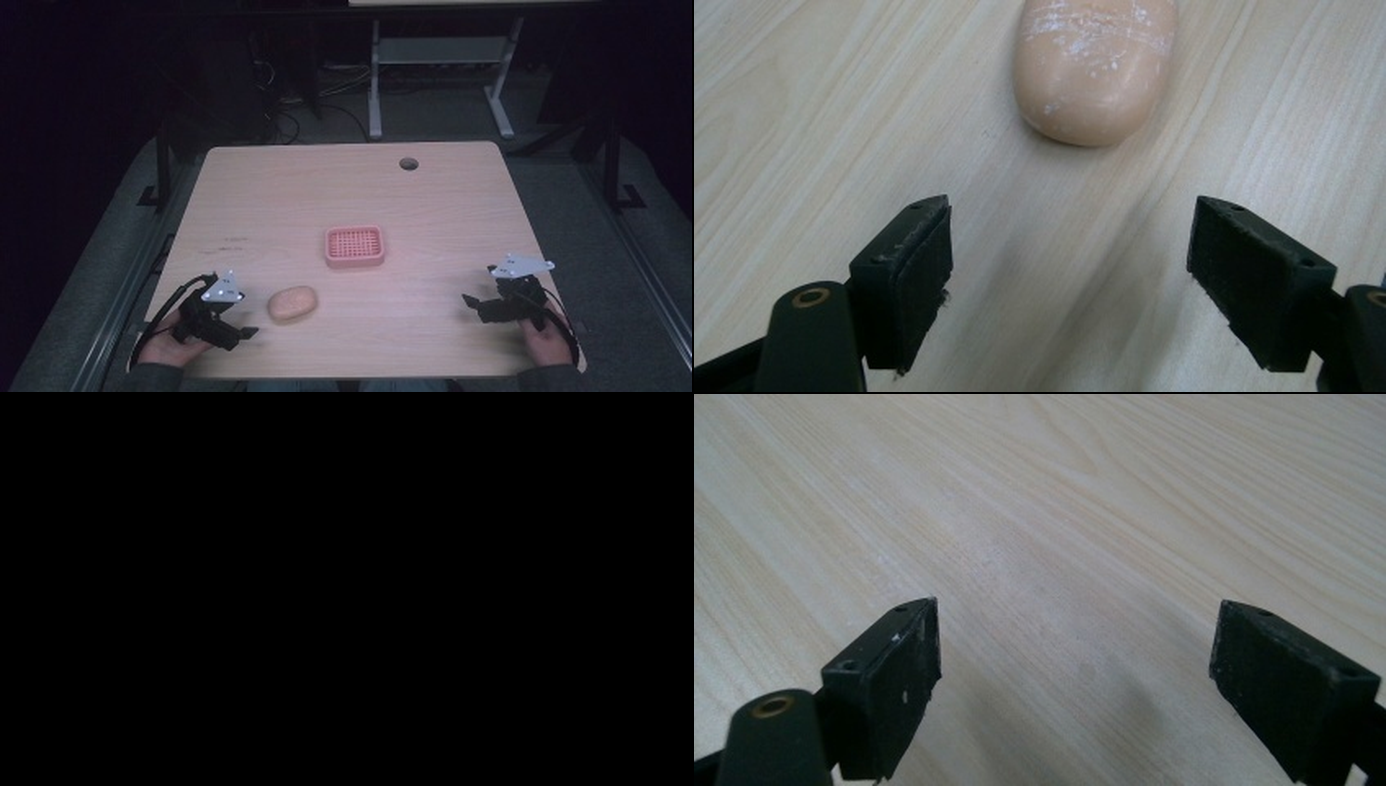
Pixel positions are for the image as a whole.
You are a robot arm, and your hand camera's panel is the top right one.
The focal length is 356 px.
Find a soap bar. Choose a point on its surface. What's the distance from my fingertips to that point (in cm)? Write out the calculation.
Where the fingertips would meet: pixel (1070, 219), depth ≈ 11.4 cm
Soap bar: pixel (1094, 69), depth ≈ 11.8 cm
Ahead = object depth - fingertip depth = 11.8 - 11.4 = 0.4 cm
Right of the fingertips ≈ 0.9 cm
Down from the fingertips ≈ -5.0 cm
Distance = √(ahead² + right² + down²) = √(0.4² + 0.9² + (-5.0)²) = 5.1 cm
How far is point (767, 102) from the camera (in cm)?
15.2
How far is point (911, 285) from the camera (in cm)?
7.3
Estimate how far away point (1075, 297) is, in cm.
12.7
